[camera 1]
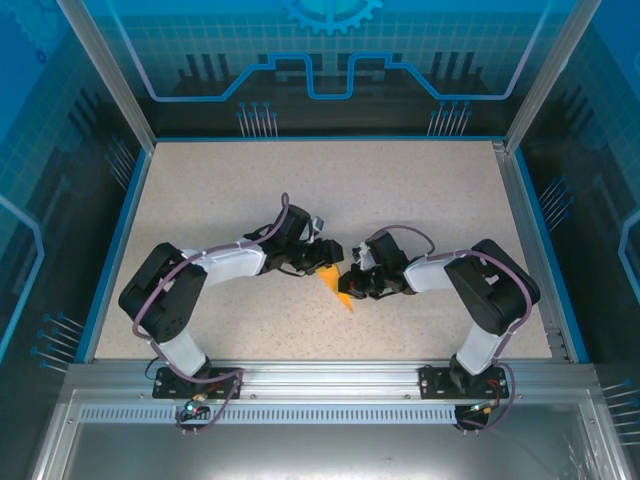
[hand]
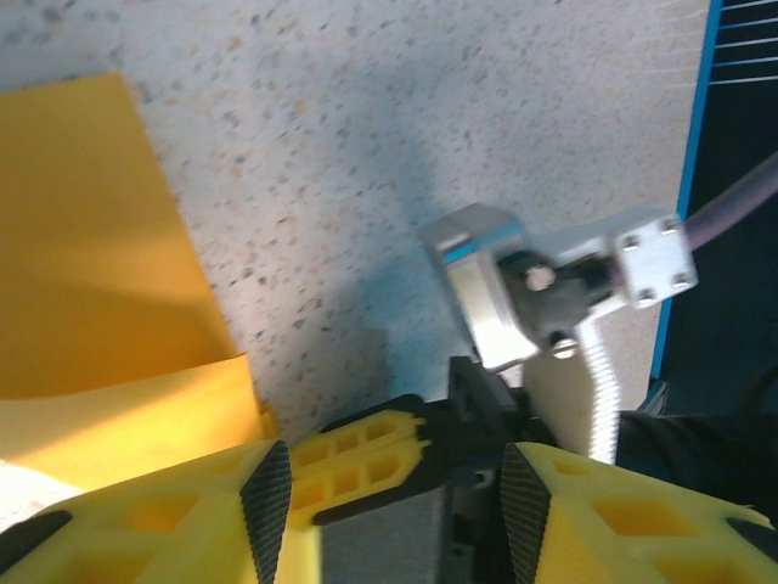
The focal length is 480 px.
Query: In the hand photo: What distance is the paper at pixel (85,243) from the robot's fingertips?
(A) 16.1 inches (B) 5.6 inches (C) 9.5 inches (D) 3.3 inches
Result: (D) 3.3 inches
